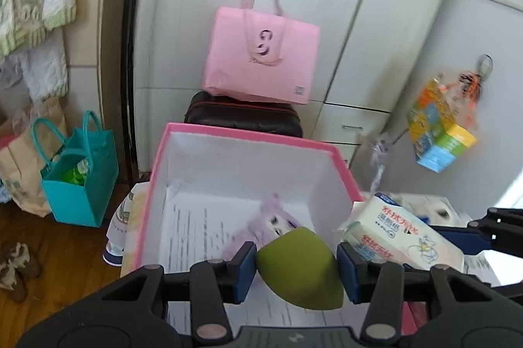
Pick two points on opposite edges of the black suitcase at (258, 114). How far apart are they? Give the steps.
Physical size ≈ 33.9 cm
Opposite edges: (189, 106), (299, 120)
Apparent size = sqrt((299 - 189)^2 + (120 - 106)^2) = 111 px
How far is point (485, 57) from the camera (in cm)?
72.9
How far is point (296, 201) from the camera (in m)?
0.399
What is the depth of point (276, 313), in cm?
27.7
